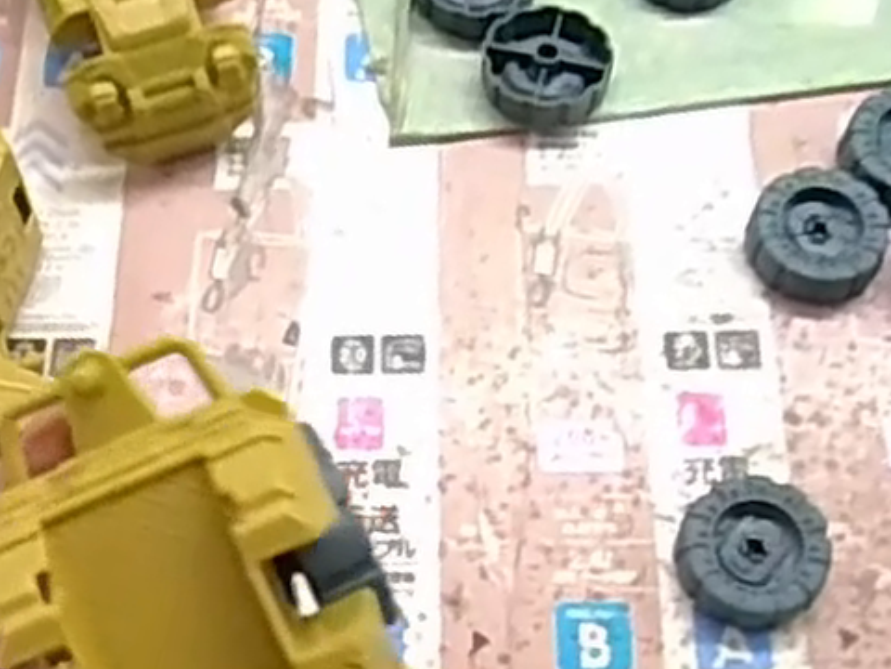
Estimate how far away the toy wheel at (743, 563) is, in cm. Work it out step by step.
Opposite edges: (672, 555), (831, 555)
True size ≈ 4.2 cm
Size in the image = 831 - 672 = 159 px
Focal length ≈ 1350 px
Distance from the camera = focal length * true size / size in the image = 1350 * 4.2 / 159 = 35.7 cm
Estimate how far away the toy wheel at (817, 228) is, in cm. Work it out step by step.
Opposite edges: (743, 239), (889, 239)
True size ≈ 4.2 cm
Size in the image = 889 - 743 = 146 px
Distance from the camera = focal length * true size / size in the image = 1350 * 4.2 / 146 = 38.8 cm
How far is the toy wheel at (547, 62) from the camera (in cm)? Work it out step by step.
Opposite edges: (480, 68), (612, 68)
True size ≈ 4.0 cm
Size in the image = 612 - 480 = 132 px
Distance from the camera = focal length * true size / size in the image = 1350 * 4.0 / 132 = 40.9 cm
